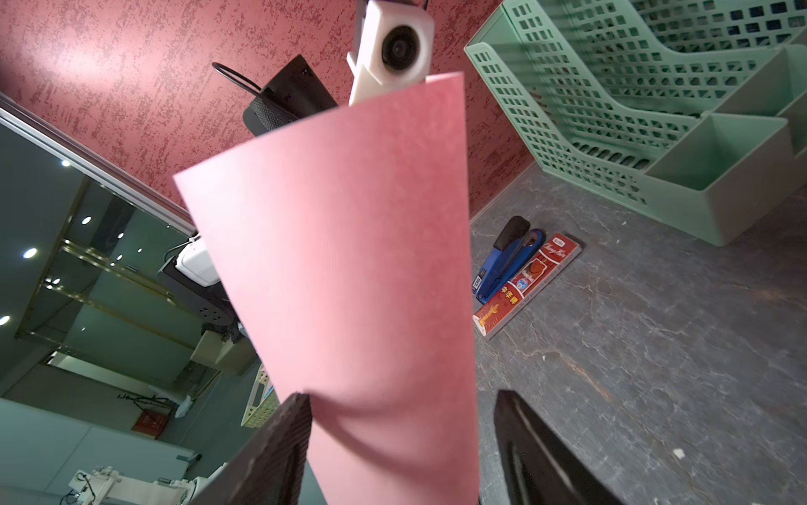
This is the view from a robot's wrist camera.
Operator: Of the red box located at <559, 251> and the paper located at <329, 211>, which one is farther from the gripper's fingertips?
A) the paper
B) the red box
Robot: B)
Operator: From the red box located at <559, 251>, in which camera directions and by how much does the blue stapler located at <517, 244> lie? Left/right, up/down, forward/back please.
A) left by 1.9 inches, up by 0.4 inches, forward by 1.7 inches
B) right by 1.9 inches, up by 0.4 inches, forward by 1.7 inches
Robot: A)
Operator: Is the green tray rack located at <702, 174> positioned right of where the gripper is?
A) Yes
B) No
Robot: A)
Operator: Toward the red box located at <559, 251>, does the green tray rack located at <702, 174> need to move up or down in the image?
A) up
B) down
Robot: B)
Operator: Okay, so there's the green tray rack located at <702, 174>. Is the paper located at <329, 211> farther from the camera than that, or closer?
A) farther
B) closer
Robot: B)
